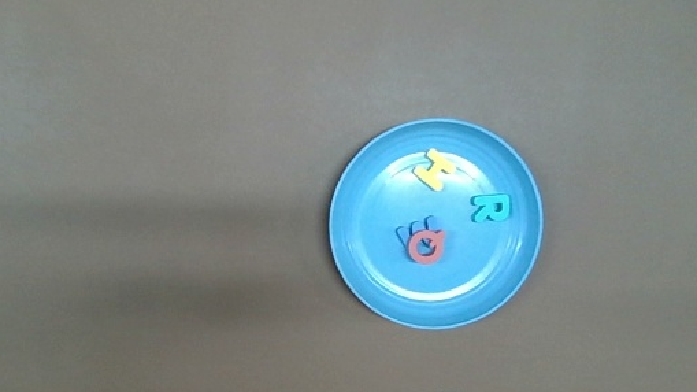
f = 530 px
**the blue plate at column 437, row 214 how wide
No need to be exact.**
20 centimeters

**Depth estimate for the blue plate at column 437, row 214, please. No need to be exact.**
51 centimeters

